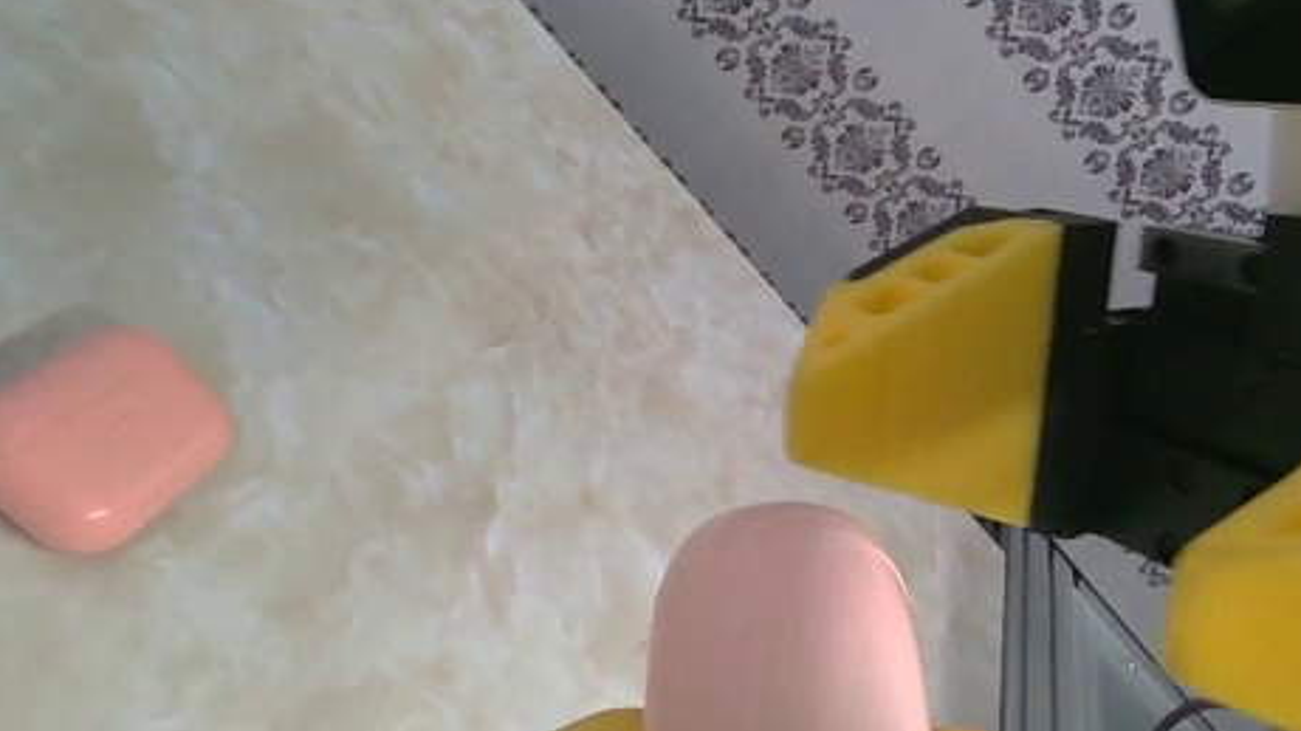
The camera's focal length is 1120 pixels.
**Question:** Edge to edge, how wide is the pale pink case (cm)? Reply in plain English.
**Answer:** Probably around 5.5 cm.

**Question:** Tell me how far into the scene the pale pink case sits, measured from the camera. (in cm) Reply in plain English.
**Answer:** Looks like 26.2 cm.

